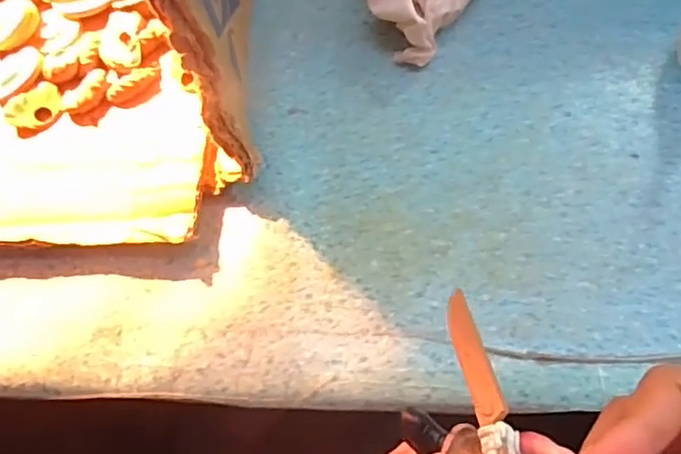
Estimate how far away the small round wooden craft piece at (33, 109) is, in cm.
26.5
